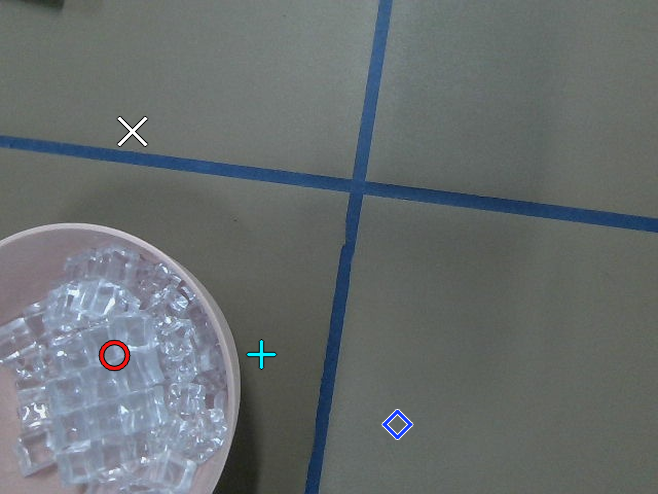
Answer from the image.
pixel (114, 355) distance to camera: 12.1in
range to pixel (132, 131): 15.0in
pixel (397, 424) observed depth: 13.6in
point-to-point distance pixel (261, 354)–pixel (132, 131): 8.1in
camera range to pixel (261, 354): 14.1in
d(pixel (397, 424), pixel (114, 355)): 7.9in
